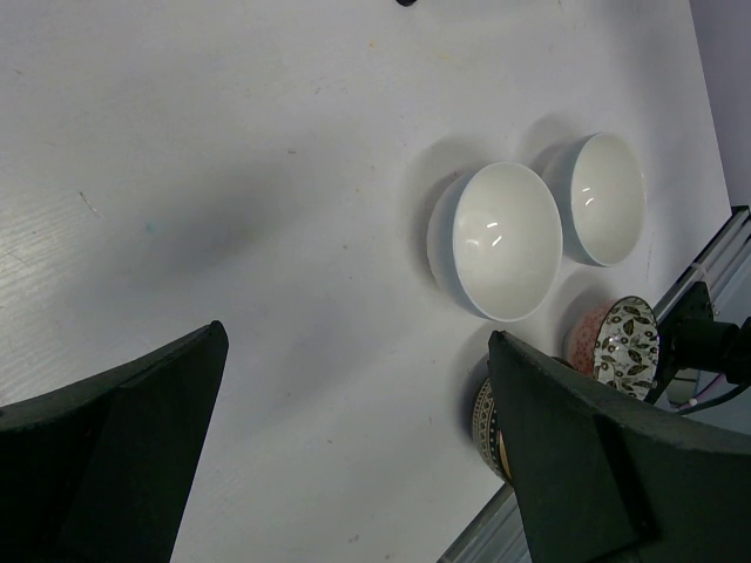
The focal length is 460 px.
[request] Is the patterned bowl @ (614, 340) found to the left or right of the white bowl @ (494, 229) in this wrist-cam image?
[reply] Right
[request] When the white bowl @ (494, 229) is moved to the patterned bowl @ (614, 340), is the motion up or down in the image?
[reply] Down
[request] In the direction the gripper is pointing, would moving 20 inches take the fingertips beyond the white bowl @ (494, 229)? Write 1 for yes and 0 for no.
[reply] 1
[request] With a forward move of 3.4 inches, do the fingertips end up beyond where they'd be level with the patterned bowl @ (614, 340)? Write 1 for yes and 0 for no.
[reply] 0
